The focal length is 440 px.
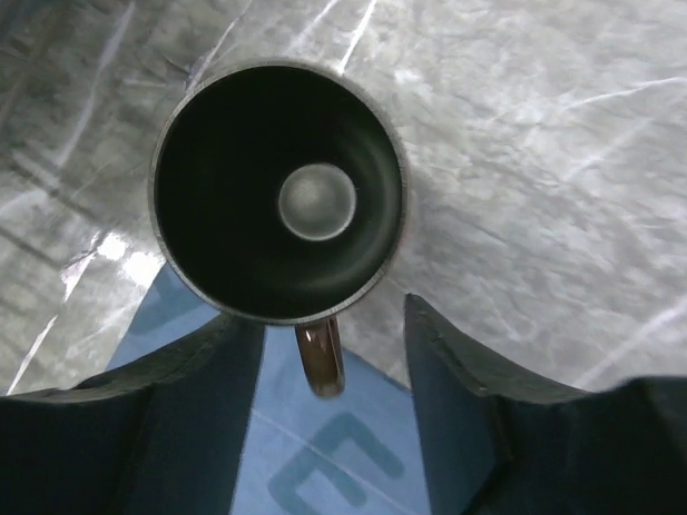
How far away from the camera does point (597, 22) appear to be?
181 mm

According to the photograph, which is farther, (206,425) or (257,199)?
(257,199)

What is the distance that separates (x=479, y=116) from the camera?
188 millimetres

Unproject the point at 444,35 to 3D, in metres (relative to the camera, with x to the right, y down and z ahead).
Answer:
(0.044, -0.096, 0.185)

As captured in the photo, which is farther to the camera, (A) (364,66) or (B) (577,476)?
(A) (364,66)

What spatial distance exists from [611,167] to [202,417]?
189 mm

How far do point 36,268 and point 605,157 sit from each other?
10.41 inches

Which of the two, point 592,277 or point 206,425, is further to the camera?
point 592,277

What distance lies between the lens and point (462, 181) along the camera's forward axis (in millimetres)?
191

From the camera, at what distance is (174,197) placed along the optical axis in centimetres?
11.9

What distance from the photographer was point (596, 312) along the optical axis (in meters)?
0.194

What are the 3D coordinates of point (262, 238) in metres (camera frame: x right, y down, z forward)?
(-0.030, -0.007, 0.163)

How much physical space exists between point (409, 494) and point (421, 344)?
127mm

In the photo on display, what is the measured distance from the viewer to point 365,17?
0.186 m

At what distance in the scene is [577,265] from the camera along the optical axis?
193mm

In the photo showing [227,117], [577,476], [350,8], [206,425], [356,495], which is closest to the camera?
[577,476]

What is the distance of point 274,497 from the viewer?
0.683 feet

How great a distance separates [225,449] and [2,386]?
0.174 m

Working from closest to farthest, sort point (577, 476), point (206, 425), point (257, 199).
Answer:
point (577, 476) → point (206, 425) → point (257, 199)

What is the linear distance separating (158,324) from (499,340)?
0.512ft

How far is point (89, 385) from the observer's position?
77 millimetres

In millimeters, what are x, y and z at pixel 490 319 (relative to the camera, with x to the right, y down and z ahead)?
(66, 28, 197)

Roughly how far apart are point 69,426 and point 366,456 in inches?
6.94
